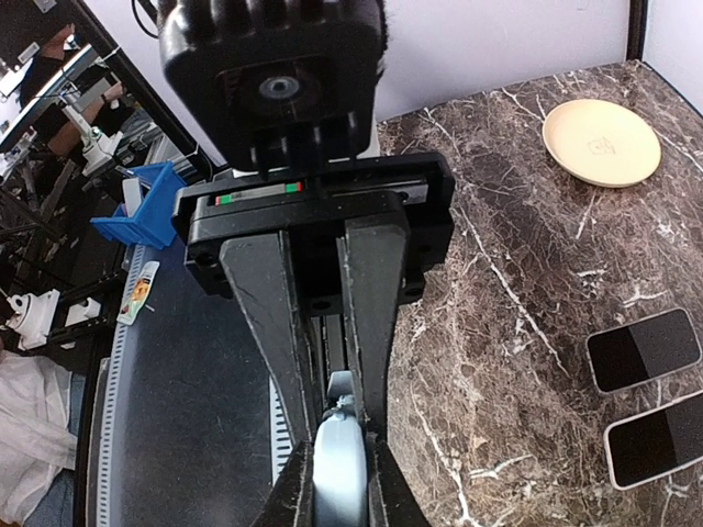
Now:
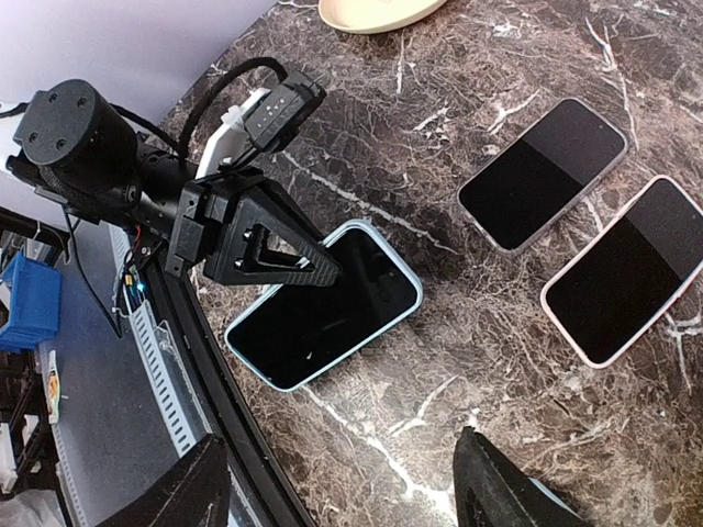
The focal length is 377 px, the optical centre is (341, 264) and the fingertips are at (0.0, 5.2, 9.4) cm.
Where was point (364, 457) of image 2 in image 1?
[442, 484]
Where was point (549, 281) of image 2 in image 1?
[614, 423]
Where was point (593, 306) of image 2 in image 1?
[632, 450]
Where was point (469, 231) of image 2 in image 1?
[582, 365]
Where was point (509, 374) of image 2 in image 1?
[564, 469]
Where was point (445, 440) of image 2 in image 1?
[504, 494]
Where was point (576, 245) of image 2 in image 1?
[639, 407]
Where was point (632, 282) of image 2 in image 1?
[659, 447]
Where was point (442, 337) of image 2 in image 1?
[535, 426]
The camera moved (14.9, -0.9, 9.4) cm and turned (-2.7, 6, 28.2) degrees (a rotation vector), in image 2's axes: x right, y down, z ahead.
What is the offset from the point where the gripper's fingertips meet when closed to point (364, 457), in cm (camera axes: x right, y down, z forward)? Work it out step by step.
Match in image 1: (442, 484)
Lens distortion: too large to triangulate
Estimated depth ≈ 28.2 cm
Right of the camera ≈ 1.9 cm
Down from the camera ≈ 15.9 cm
From the fingertips = (right, down, depth) - fingertips = (1.9, 15.9, 28.2) - (0.0, 5.2, 9.4) = (1.9, 10.7, 18.8) cm
Between the fingers? no
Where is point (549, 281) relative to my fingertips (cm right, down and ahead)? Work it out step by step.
Match in image 1: (614, 423)
Lens distortion: too large to triangulate
Estimated depth ≈ 24.3 cm
Right of the camera ≈ 15.0 cm
Down from the camera ≈ 1.2 cm
From the fingertips = (right, down, depth) - fingertips = (15.0, 1.2, 24.3) - (0.0, 5.2, 9.4) = (15.0, -4.0, 14.9) cm
Between the fingers? no
